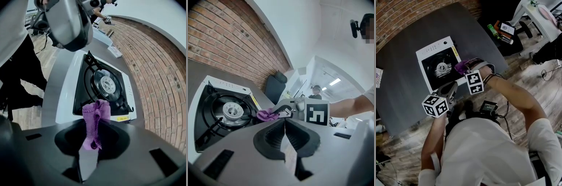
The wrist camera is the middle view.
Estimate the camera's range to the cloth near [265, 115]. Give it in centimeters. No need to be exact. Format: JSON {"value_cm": 18}
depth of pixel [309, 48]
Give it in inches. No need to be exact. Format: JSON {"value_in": 43}
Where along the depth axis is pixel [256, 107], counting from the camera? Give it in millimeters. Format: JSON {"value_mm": 236}
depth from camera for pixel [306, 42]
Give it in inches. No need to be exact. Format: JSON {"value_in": 34}
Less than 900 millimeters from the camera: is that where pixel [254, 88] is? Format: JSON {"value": true}
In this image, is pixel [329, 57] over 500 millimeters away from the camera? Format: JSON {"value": true}
